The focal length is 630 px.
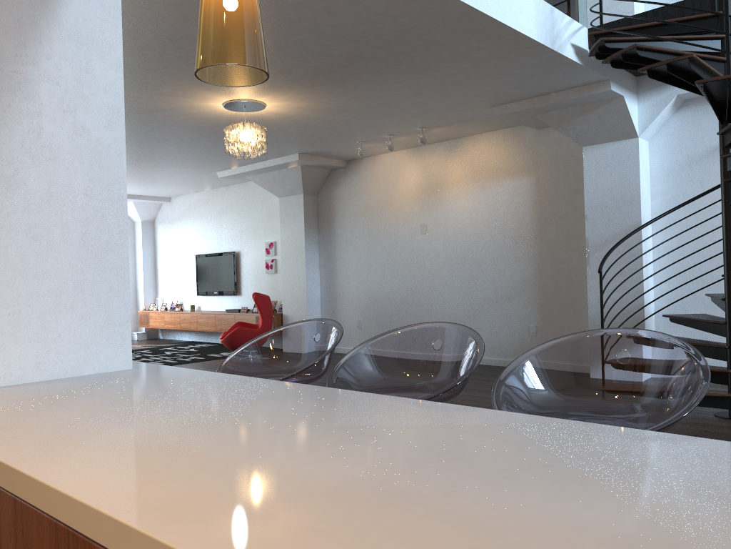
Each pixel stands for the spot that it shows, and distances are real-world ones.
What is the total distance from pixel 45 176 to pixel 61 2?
25.0 inches

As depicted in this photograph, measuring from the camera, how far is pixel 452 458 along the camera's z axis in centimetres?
111

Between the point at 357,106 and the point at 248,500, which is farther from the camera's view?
the point at 357,106

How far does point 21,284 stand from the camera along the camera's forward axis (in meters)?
2.16

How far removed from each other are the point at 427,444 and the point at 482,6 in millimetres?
3914

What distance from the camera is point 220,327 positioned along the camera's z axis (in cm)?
1142

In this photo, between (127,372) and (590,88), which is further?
(590,88)

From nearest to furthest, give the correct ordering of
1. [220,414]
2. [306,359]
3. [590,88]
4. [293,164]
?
[220,414]
[306,359]
[590,88]
[293,164]

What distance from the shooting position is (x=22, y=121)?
2.17 m

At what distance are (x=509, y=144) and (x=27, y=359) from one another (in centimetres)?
675

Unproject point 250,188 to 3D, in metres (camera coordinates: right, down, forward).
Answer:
(-2.08, -1.56, 11.49)

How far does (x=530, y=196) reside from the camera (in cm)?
774

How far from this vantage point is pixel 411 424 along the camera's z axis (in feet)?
4.53

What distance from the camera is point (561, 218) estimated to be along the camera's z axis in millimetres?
7477

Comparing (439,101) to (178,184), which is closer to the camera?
(439,101)

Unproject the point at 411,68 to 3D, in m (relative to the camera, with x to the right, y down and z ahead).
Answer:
(0.40, -1.80, 5.54)

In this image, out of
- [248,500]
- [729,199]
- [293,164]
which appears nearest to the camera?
[248,500]

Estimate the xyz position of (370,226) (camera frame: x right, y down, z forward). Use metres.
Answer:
(0.08, -0.73, 9.53)

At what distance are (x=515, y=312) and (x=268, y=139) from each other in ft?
12.5

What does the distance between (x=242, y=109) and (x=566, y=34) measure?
10.6ft

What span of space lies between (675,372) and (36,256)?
6.70 feet

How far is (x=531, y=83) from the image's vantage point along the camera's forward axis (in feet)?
20.0

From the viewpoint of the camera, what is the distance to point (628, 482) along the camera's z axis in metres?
0.96
